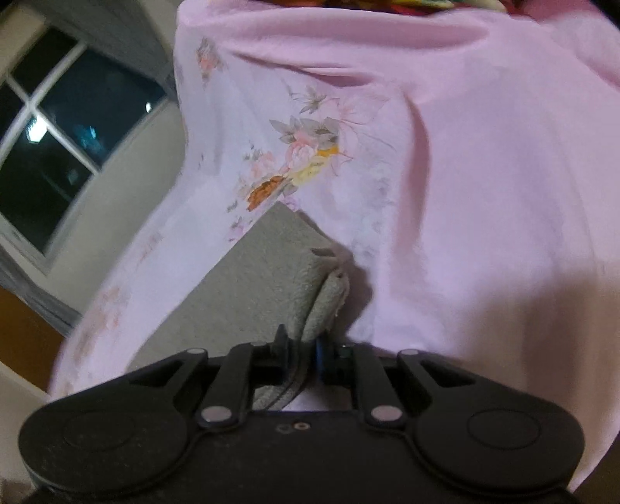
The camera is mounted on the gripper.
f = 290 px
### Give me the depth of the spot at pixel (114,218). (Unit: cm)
About 168.0 cm.

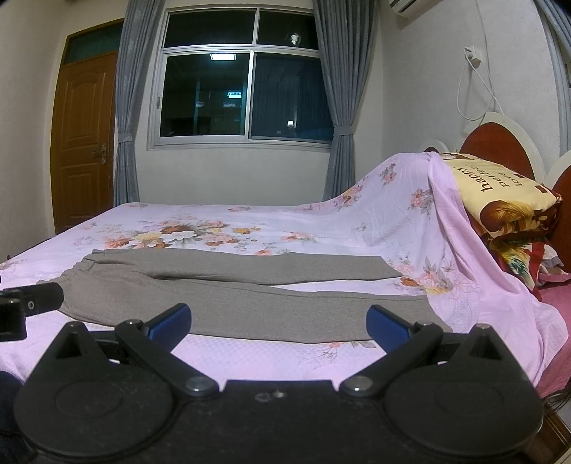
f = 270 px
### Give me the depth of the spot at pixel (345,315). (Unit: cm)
About 47.2 cm.

